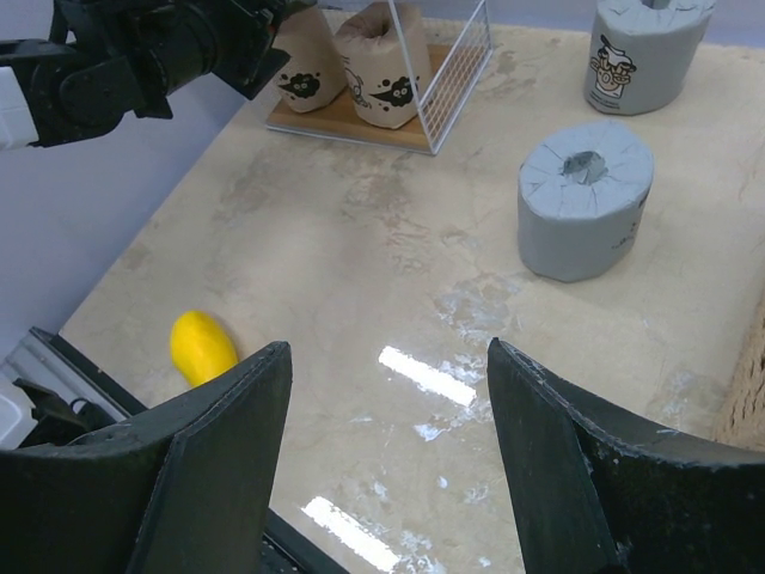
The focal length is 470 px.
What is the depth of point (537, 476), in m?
0.097
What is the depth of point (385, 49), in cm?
53.4
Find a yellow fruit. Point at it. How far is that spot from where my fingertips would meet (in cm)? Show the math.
Where the fingertips would meet: at (387, 350), depth: about 14.9 cm
Yellow fruit: at (203, 352), depth: about 50.8 cm
Forward = object depth - fingertip depth = 50.8 - 14.9 = 35.9 cm
Right of the fingertips: about -20.3 cm
Down from the fingertips: about 4.5 cm
Distance = sqrt(forward^2 + right^2 + down^2) = sqrt(35.9^2 + (-20.3)^2 + 4.5^2) = 41.5 cm
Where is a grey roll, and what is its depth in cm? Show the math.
Position in the image: (586, 182)
Opposite edges: (585, 124), (585, 278)
Apparent span = 278 - 124 = 154 px
Actual span: about 14.1 cm
Distance from the camera = focal length * actual span / apparent span = 470 * 14.1 / 154 = 43.0 cm
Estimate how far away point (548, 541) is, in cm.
9.0
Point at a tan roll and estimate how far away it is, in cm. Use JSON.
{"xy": [367, 42], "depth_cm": 54.0}
